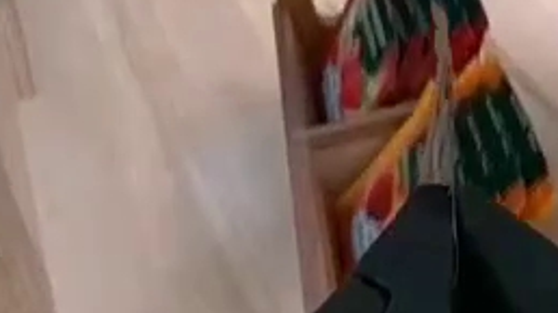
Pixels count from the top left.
**Need to know if the surface at x=122, y=113 is further from the camera than the surface at x=403, y=16. Yes or no?**
Yes.

**Find the depth of the surface at x=113, y=35. Measure in millimeters.**
Its depth is about 425 millimetres.

**Depth estimate for the surface at x=312, y=260, please. Measure in millimeters.**
Depth: 237 millimetres.

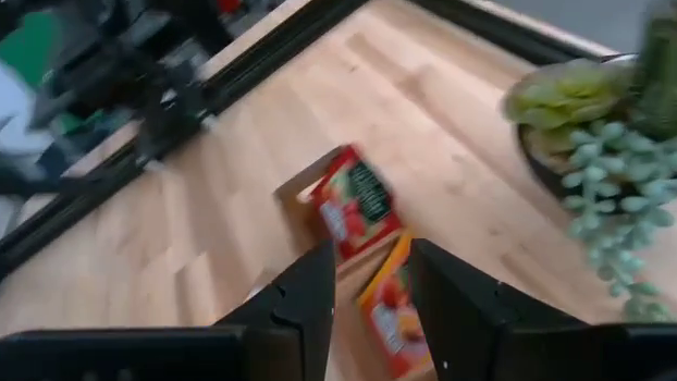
**Need to know if the surface at x=651, y=22 is further from the camera than the surface at x=336, y=137. Yes or no?**
No.

**Find the depth of the surface at x=108, y=321. Measure in millimeters.**
Its depth is about 384 millimetres.

**Depth estimate for the surface at x=29, y=295, please. Measure in millimeters.**
Depth: 488 millimetres.

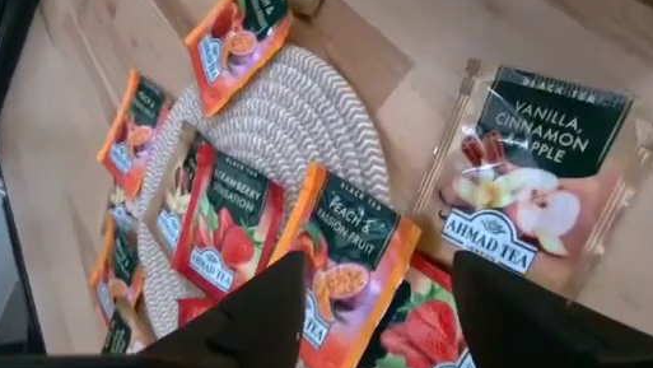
**Need to know if the surface at x=23, y=283 is further from the camera than the surface at x=381, y=262. Yes or no?**
Yes.

**Find the depth of the surface at x=94, y=335. Measure in millimeters.**
Its depth is about 330 millimetres.

**Depth estimate for the surface at x=400, y=357, please. Measure in millimeters.**
Depth: 151 millimetres.

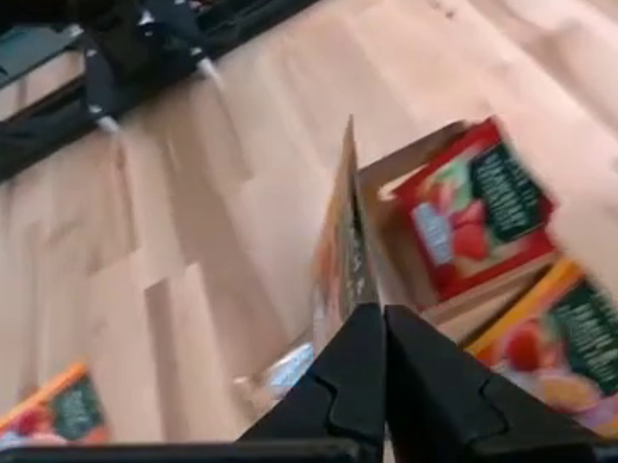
**Need to know if the surface at x=120, y=424 is further from the camera than the surface at x=280, y=67. Yes or no?**
No.

**Find the depth of the surface at x=543, y=380. Measure in millimeters.**
Its depth is about 218 millimetres.

**Depth estimate for the surface at x=583, y=130, please. Measure in millimeters.**
Depth: 318 millimetres.

